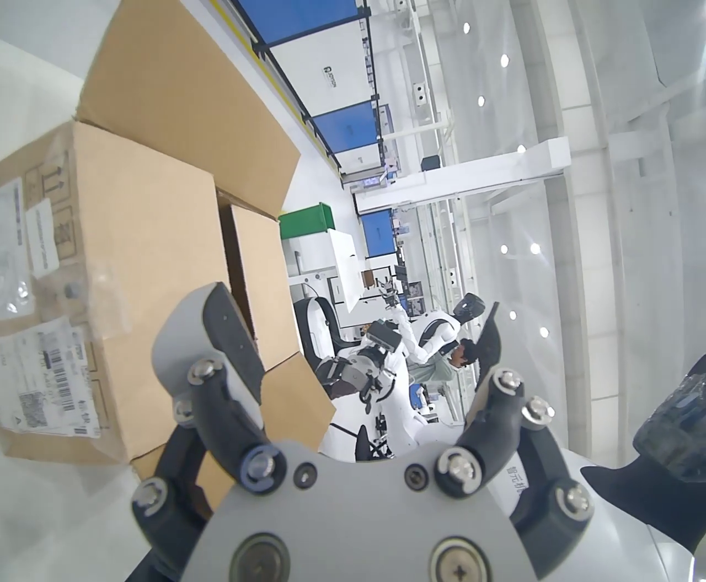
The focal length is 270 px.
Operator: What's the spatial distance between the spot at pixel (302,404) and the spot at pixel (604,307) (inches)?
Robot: 225.5 in.
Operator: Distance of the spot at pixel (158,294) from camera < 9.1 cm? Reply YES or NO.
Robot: NO.
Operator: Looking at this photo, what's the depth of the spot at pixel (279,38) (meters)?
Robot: 2.349 m.
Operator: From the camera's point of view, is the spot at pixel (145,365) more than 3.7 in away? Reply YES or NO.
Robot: YES.
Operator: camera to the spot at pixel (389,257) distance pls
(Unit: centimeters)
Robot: 656.9 cm.
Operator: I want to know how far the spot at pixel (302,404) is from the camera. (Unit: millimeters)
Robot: 375 mm.
